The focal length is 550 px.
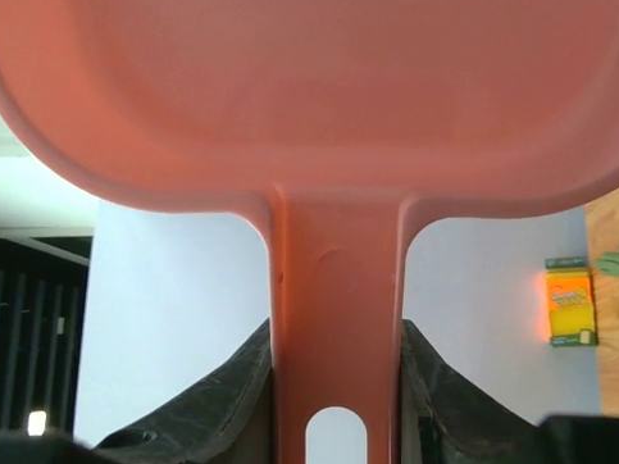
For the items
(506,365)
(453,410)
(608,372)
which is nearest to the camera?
(453,410)

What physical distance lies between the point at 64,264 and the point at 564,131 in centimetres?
249.9

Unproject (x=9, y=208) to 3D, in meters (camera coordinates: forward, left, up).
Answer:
(1.826, 0.964, 0.075)

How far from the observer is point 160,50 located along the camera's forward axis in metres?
0.12

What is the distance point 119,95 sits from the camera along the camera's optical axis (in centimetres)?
12.1

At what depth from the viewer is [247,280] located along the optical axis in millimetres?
1047

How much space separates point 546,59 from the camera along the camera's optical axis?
114 millimetres

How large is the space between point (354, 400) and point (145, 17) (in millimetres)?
90

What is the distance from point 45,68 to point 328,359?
0.08 meters

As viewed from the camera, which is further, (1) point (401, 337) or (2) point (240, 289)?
(2) point (240, 289)

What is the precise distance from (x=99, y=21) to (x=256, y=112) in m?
0.04

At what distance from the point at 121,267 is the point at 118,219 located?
3.76 inches

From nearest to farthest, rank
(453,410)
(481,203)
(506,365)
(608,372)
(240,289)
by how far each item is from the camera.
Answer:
1. (453,410)
2. (481,203)
3. (608,372)
4. (506,365)
5. (240,289)

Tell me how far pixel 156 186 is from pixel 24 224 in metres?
2.10

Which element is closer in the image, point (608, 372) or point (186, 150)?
point (186, 150)

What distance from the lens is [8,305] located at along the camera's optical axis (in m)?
2.11

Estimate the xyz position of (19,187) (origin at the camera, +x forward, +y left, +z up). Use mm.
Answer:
(1673, 852, 129)

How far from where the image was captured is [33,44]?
0.11 meters

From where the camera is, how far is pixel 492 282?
1000mm

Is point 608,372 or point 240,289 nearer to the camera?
point 608,372

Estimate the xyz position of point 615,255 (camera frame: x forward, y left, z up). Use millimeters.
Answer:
(741, -429, -33)

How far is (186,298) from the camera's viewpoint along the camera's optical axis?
1053 millimetres

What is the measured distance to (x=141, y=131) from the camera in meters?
0.12
